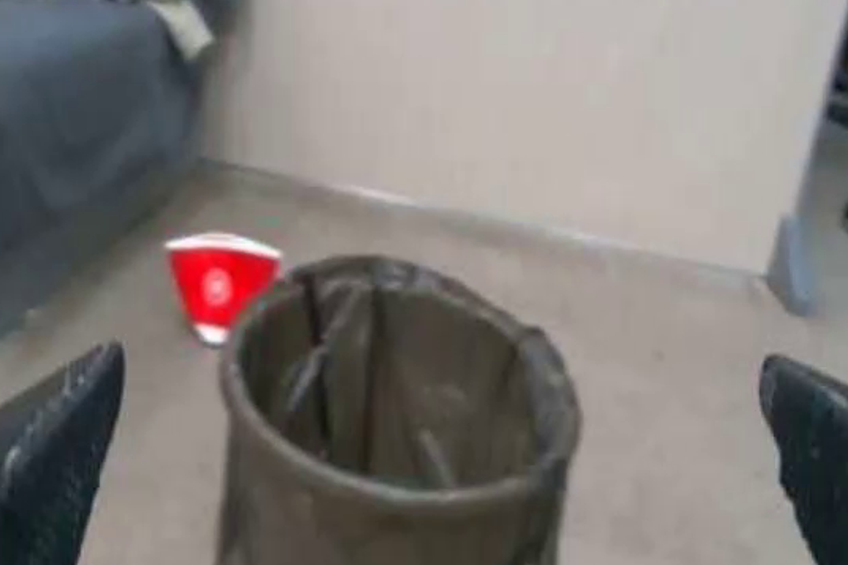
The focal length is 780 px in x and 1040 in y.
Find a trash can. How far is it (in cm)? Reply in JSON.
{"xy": [393, 538], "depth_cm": 44.6}
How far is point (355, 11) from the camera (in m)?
1.496
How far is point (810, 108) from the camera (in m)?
1.437
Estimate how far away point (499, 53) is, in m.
1.483
